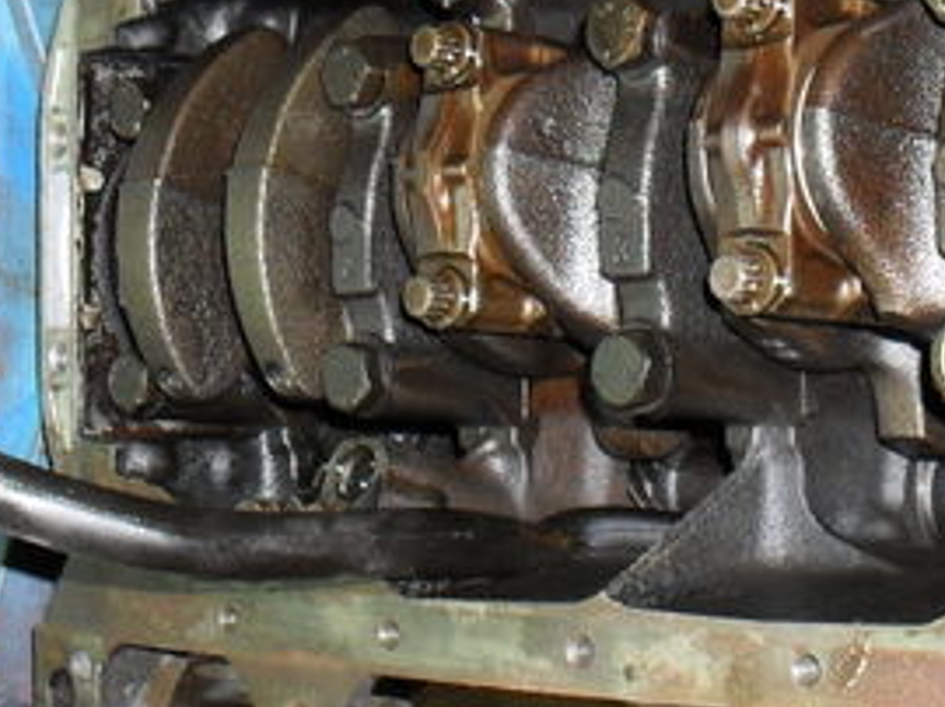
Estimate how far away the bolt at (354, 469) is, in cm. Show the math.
Edge pixels: (350, 439), (350, 508)
Actual size ≈ 2.1 cm
Size in the image = 508 - 439 = 69 px
Focal length ≈ 2270 px
Distance = focal length * actual size / size in the image = 2270 * 2.1 / 69 = 69.1 cm
